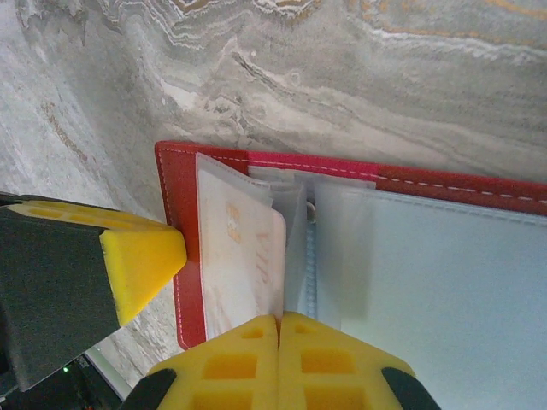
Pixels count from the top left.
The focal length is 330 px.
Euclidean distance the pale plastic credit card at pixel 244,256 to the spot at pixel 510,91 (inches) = 3.1
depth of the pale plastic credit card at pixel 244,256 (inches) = 4.1
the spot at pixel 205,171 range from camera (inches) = 4.7
